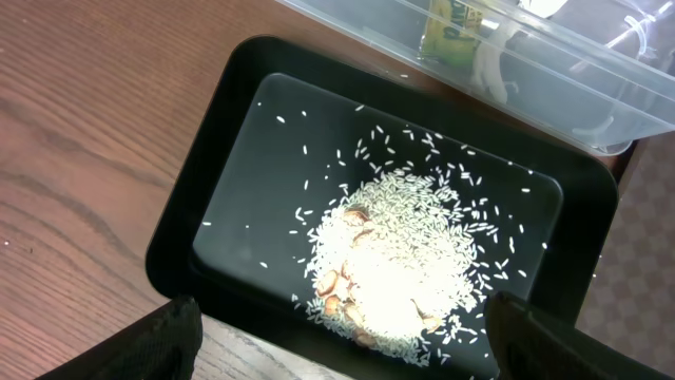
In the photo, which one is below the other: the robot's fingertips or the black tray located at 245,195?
the robot's fingertips

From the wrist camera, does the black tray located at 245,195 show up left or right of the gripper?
left

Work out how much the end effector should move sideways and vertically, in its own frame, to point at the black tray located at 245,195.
72 mm to the left and 47 mm down

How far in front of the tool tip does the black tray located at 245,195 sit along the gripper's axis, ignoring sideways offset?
163 mm

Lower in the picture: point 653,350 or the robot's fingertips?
point 653,350

